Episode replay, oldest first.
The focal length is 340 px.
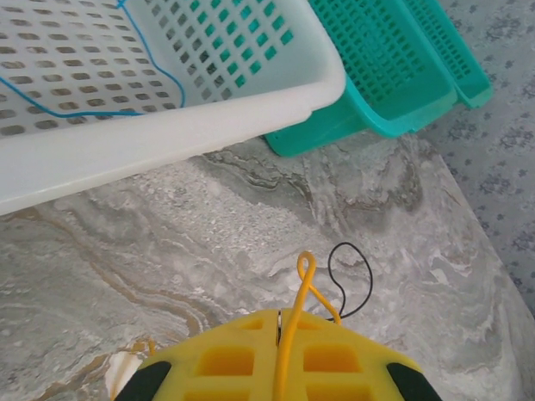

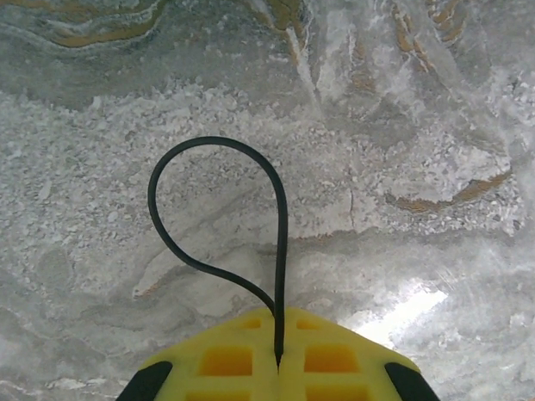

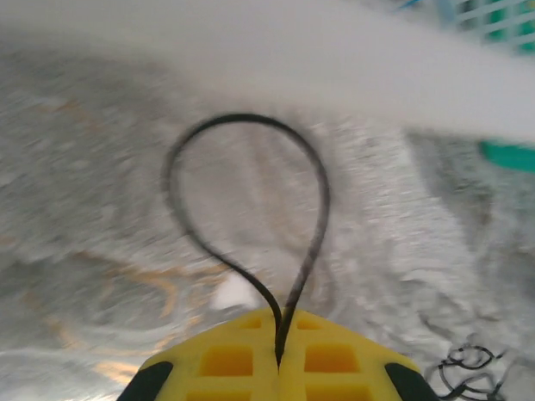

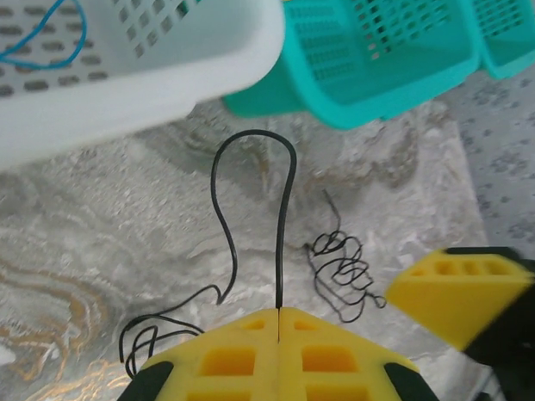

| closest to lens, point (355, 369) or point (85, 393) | Point (355, 369). |
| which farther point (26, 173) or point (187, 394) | Point (26, 173). |
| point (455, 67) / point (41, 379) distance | 34.6 centimeters. |
